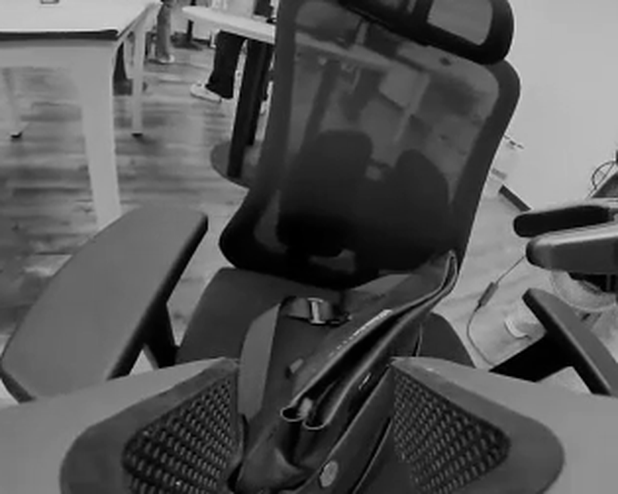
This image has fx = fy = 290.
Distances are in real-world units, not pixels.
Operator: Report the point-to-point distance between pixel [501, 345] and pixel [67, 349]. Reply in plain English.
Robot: Going straight from pixel [501, 345] to pixel [67, 349] covers 58.4 in.
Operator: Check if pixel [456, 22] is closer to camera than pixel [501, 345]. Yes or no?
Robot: yes
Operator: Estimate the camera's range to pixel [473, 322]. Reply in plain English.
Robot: Relative to the camera, pixel [473, 322] sits at a depth of 48.9 in.
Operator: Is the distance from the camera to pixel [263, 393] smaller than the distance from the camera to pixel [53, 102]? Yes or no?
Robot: yes
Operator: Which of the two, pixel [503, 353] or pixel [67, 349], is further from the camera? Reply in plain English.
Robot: Ranking pixel [503, 353] and pixel [67, 349] by depth, the farther comes out as pixel [503, 353].
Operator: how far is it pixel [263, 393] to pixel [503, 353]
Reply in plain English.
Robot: The distance of pixel [263, 393] from pixel [503, 353] is about 48.6 in.
